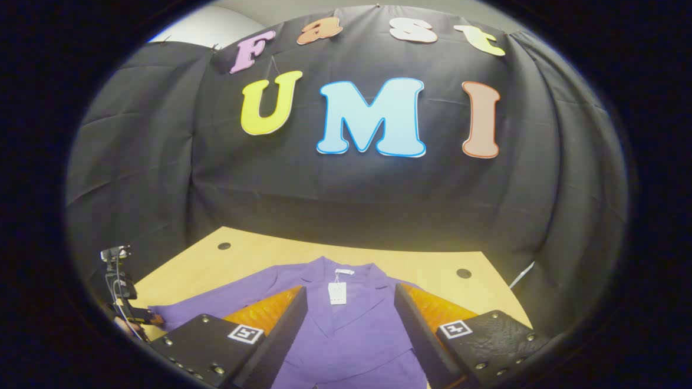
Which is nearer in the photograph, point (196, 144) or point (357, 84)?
point (357, 84)

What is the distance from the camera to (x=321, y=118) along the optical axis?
590 millimetres

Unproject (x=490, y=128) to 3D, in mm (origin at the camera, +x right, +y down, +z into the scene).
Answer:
(479, -258, 457)

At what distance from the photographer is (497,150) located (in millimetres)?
474

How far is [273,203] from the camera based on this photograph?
696mm

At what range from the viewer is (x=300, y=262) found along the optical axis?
52.5 centimetres

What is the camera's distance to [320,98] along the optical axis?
22.59 inches

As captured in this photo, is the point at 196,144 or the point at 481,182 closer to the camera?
the point at 481,182

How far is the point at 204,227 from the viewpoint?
2.747 ft

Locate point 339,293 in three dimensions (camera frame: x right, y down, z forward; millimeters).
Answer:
(-15, 267, 396)

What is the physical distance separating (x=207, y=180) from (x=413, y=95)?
983 millimetres

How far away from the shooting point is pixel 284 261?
1.718ft

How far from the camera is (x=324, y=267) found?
0.48 m

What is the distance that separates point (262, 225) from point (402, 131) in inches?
26.49

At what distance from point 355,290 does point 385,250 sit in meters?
0.27

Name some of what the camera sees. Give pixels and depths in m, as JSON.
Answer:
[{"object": "white tag", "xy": [338, 293], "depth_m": 0.396}, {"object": "garment", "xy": [352, 340], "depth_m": 0.254}, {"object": "sleeve", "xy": [205, 299], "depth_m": 0.293}]

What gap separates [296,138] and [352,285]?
556 millimetres
